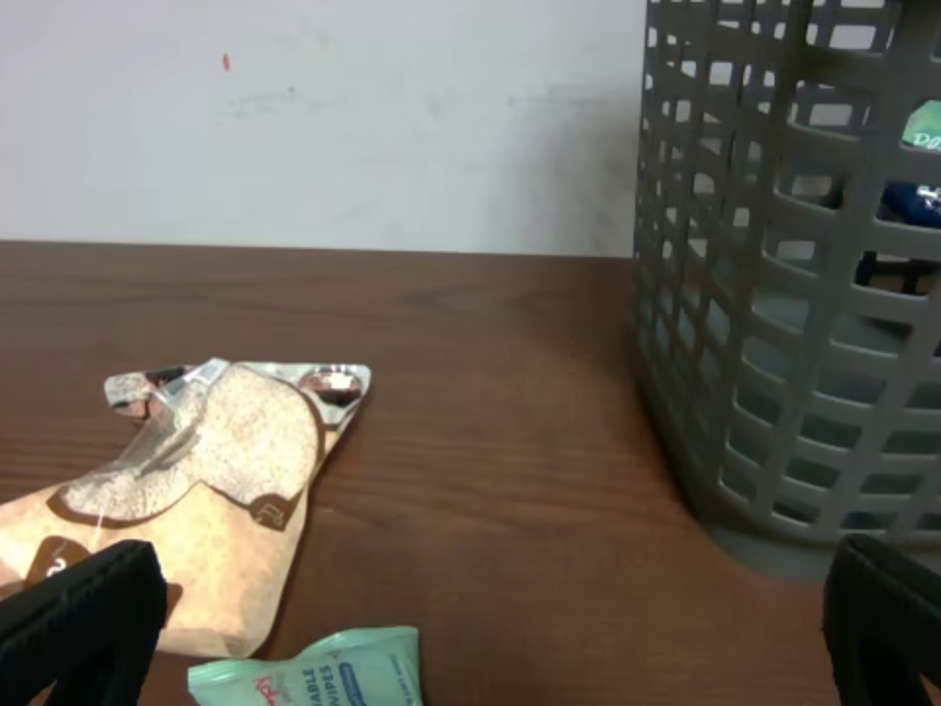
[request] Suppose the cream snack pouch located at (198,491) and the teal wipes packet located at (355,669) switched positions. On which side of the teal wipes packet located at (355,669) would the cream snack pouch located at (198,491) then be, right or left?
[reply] right
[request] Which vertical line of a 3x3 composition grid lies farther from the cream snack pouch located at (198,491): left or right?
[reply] right
